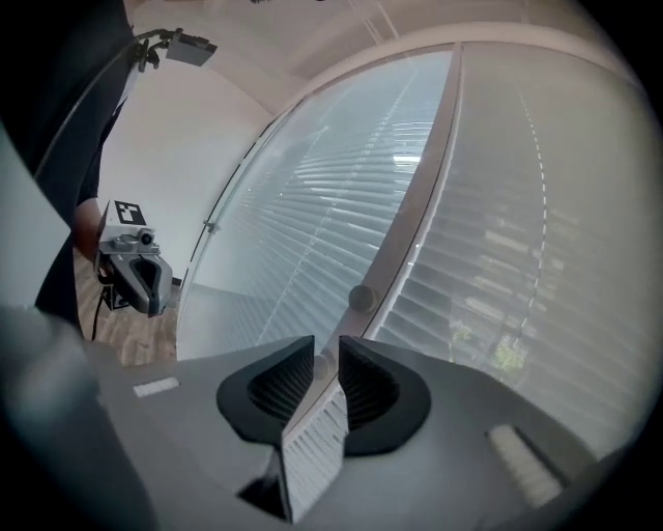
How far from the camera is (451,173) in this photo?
174mm

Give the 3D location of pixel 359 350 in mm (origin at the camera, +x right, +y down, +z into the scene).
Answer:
(20, 54, 87)

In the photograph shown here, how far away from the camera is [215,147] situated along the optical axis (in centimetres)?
120.8

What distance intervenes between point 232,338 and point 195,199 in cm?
164.1

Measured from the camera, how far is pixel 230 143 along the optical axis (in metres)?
1.279

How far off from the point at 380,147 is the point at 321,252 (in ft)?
0.846

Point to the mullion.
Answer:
(414, 218)

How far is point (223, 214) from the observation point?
2.702 ft

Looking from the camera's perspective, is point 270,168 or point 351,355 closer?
point 351,355

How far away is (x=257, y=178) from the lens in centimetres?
65.9

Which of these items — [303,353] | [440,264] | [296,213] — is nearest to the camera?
[303,353]

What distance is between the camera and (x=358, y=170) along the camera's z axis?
0.985 feet

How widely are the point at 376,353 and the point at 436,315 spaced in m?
0.104

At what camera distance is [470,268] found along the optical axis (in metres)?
0.134

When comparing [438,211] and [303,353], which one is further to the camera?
[438,211]

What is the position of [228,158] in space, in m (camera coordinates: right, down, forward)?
(-1.040, -1.078, 1.330)

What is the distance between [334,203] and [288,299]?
212 millimetres

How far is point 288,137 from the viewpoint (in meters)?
0.648
